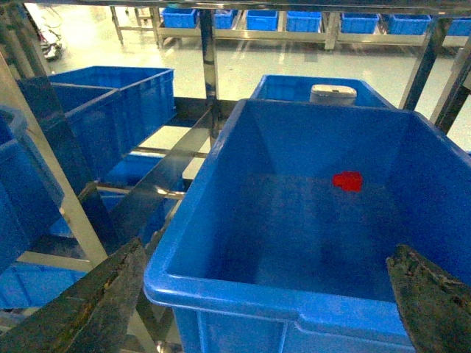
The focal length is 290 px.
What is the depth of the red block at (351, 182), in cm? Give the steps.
True size: about 6.2 cm
Opposite edges: (332, 182), (362, 182)
Apparent size = 362 - 332 = 30 px
Distance from the camera = focal length * true size / apparent size = 290 * 6.2 / 30 = 59.9 cm
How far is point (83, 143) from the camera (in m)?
0.576
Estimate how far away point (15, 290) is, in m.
0.779
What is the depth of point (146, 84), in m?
0.852
